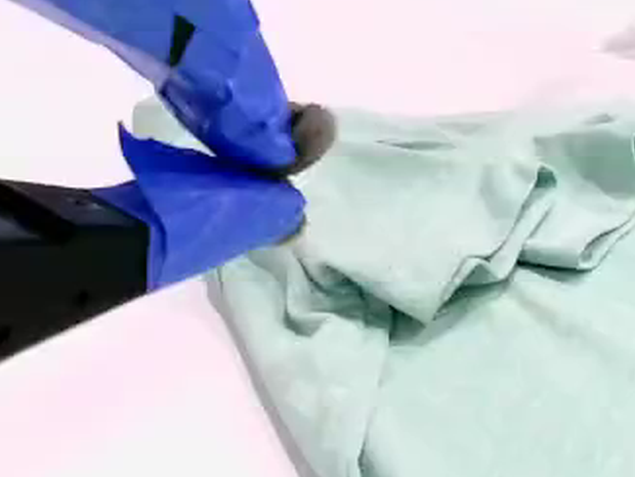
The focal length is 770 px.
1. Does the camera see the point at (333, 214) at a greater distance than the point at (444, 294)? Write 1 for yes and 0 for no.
1
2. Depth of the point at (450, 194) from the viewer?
19.0 cm
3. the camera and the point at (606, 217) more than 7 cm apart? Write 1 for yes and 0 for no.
1
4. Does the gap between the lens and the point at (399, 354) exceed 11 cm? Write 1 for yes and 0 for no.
1
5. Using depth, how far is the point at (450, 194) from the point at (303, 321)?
6.1 cm
